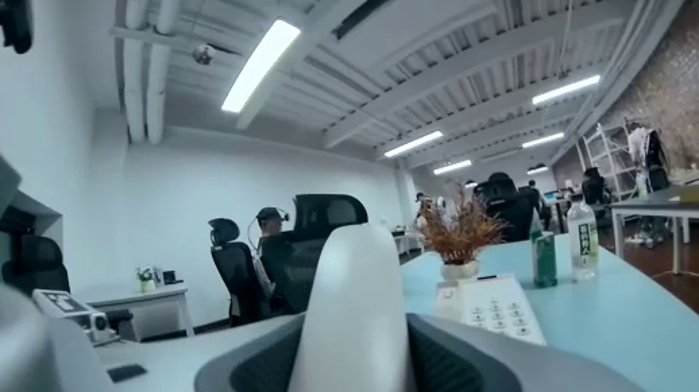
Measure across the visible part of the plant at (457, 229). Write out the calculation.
True size ≈ 15.5 cm
Edges: (437, 251), (480, 204)
Apparent size = √((480 - 437)² + (251 - 204)²) = 64 px
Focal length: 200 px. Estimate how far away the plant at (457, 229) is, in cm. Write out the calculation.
Depth = focal length · true size / apparent size = 200 · 15.5 / 64 = 48.4 cm
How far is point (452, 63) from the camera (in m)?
2.08
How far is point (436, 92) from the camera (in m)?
2.77
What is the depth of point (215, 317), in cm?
208.0
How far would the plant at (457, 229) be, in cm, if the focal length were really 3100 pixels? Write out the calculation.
Depth = focal length · true size / apparent size = 3100 · 15.5 / 64 = 750.8 cm
